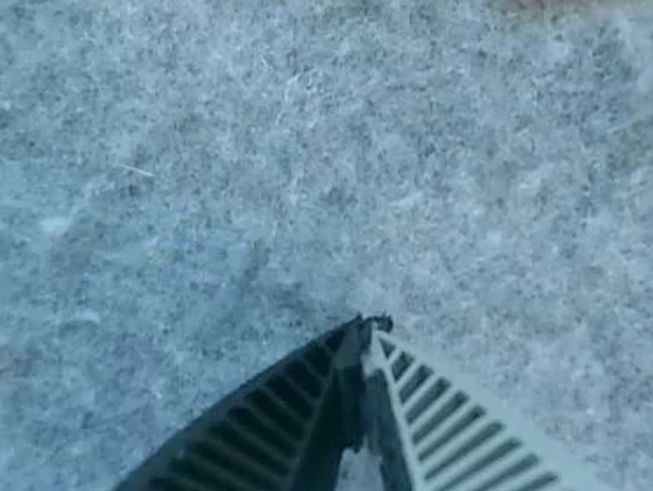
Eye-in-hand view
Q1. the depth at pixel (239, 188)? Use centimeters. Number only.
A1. 14.4

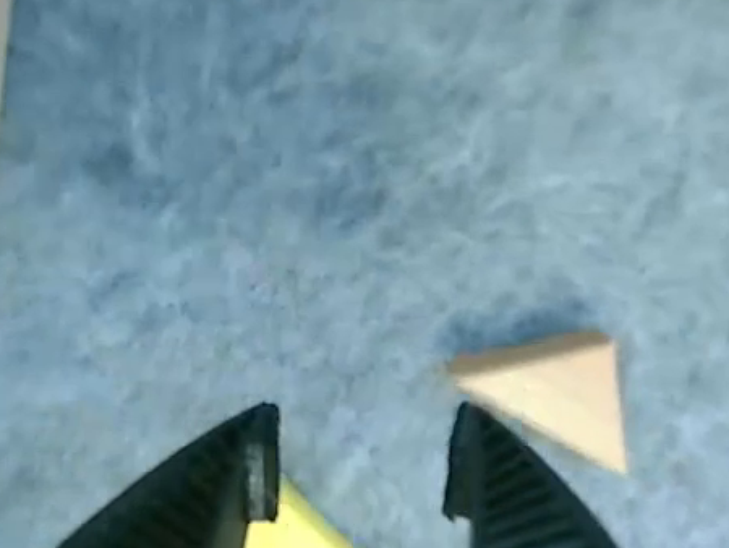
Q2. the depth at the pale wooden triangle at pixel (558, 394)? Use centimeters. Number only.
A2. 15.8

